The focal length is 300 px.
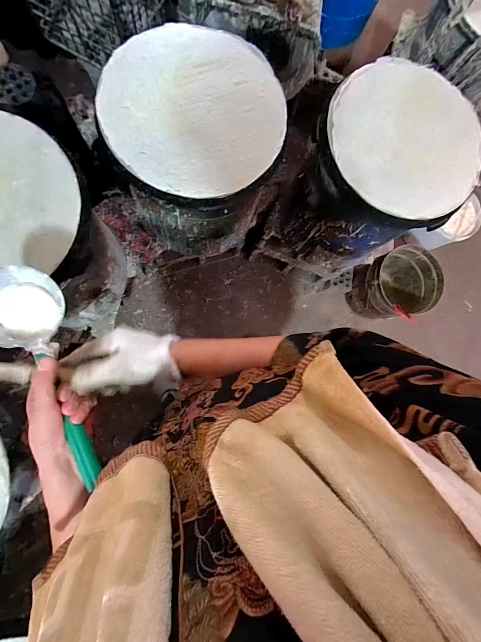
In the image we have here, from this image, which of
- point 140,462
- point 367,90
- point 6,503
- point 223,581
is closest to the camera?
point 223,581

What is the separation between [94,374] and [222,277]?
1.143 meters

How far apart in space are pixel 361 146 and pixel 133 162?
1.597 feet

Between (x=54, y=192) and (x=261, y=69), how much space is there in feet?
1.660

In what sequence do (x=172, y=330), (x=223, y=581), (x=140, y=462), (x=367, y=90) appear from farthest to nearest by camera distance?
(x=172, y=330)
(x=367, y=90)
(x=140, y=462)
(x=223, y=581)

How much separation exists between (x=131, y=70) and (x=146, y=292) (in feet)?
3.098

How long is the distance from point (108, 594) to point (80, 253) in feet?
1.776

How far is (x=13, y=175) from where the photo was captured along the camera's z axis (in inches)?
21.97

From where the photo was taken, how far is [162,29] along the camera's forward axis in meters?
0.646

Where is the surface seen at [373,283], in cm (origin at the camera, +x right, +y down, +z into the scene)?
(54.3, -15.2, 122.7)

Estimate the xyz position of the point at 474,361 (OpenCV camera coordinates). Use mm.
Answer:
(1158, 199, 1488)

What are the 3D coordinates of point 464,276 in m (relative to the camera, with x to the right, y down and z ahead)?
(1.121, -0.224, 1.506)

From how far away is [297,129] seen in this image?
1.279m

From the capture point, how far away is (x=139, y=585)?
6.71 inches

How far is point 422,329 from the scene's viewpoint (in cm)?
149.4

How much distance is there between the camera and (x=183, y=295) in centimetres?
144.6

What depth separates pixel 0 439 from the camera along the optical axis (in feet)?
1.696

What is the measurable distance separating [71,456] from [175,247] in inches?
28.84

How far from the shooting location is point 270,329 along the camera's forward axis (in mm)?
1465

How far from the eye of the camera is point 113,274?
835 mm

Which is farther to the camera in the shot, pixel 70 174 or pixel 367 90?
pixel 367 90

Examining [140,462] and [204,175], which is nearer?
[140,462]

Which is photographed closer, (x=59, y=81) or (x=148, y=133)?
(x=148, y=133)
